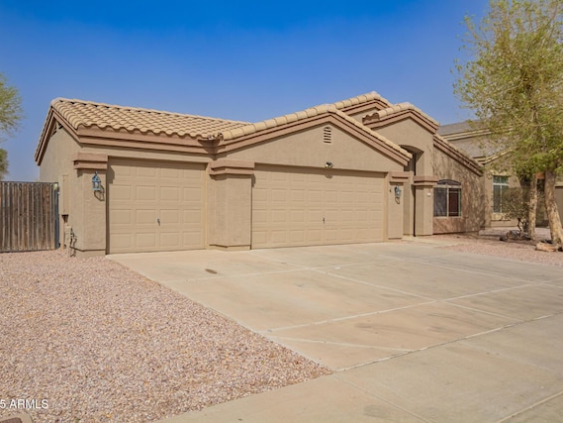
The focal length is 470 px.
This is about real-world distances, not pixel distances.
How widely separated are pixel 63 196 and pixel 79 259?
2.22 m

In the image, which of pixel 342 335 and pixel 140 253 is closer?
pixel 342 335

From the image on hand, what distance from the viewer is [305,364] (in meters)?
4.96

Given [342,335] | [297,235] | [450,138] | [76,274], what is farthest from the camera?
[450,138]

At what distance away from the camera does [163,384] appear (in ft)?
14.4

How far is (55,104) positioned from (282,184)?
7.19 m

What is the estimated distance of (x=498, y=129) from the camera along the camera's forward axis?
17018 millimetres

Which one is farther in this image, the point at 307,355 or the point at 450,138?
the point at 450,138

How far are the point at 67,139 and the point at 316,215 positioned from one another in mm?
7721

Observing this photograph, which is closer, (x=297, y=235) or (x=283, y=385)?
(x=283, y=385)

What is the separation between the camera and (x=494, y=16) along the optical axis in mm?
16065

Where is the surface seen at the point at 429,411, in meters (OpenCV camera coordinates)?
(1.24, 1.67, 3.93)

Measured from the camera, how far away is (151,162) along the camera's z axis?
13.1 meters

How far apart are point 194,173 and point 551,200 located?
12057 millimetres

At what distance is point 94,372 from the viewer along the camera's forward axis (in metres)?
4.60

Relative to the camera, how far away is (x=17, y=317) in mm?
6470

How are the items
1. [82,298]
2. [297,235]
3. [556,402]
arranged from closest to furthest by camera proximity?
[556,402], [82,298], [297,235]

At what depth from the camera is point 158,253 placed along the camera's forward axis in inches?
516

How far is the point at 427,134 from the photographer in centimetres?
2031

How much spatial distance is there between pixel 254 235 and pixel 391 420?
10696 mm

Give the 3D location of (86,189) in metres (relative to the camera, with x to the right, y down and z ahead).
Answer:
(-4.84, -0.54, 11.94)

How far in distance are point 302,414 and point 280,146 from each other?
445 inches

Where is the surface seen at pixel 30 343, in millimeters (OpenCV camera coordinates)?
(-2823, 1479, 5418)
